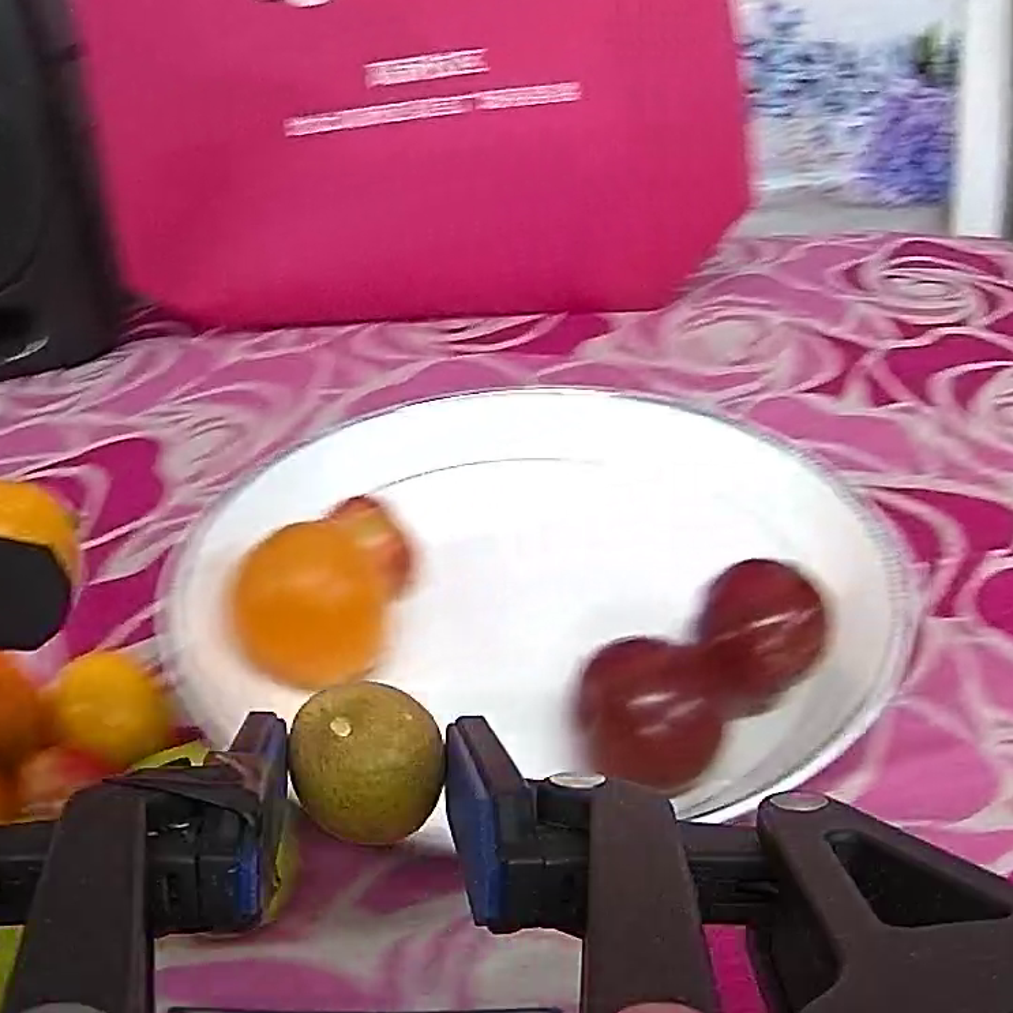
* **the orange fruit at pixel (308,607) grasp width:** 4.1 cm
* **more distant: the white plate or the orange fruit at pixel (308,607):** the white plate
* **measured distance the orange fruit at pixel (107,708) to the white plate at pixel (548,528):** 14.9 cm
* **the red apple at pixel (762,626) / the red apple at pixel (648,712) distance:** 4.2 cm
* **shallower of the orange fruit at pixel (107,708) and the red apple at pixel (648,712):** the red apple
